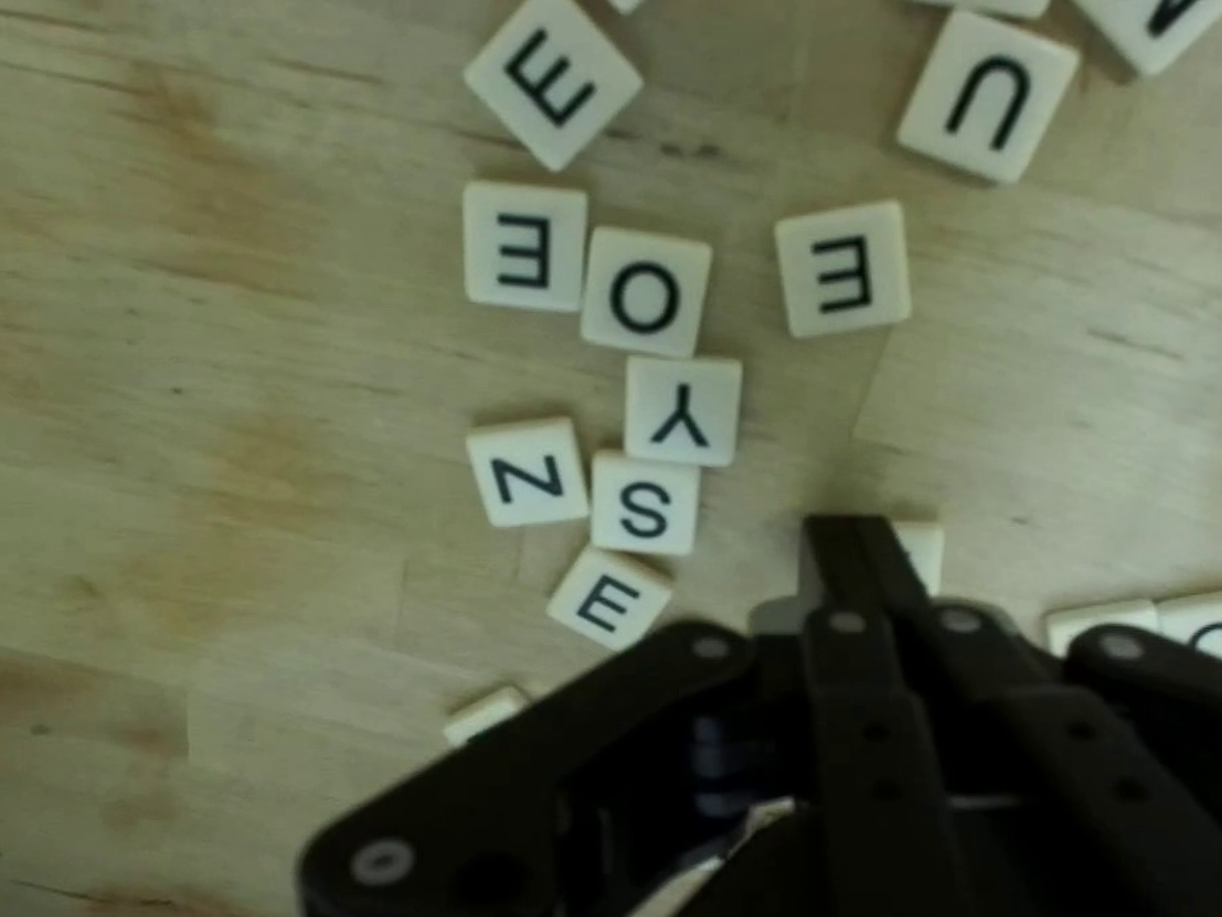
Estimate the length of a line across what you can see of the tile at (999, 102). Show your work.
Actual span: about 1.9 cm
Endpoints: (925, 69), (1048, 125)
Apparent span = sqrt((1048 - 925)^2 + (125 - 69)^2) = 135 px
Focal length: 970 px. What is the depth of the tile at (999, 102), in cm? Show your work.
Depth = focal length * actual span / apparent span = 970 * 1.9 / 135 = 13.7 cm
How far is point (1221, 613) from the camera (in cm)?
17.2
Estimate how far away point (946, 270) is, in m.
0.15
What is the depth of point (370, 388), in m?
0.17
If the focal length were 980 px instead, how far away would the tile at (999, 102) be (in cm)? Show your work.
Depth = focal length * actual span / apparent span = 980 * 1.9 / 135 = 13.8 cm
